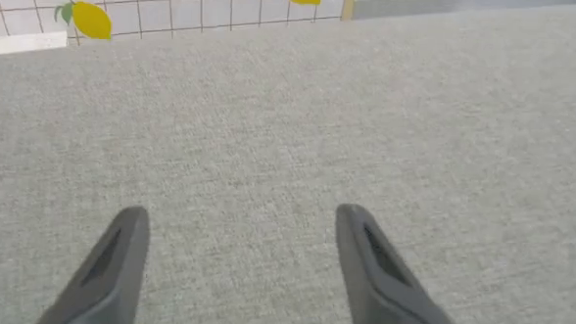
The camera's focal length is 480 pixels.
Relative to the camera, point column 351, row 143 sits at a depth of 19 centimeters.
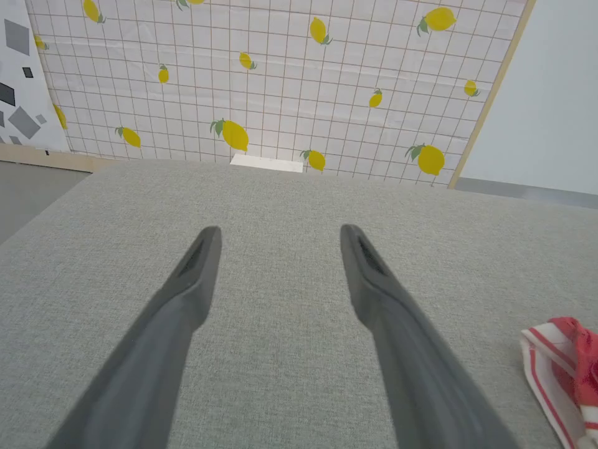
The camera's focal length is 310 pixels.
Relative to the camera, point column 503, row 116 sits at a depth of 104 centimeters.
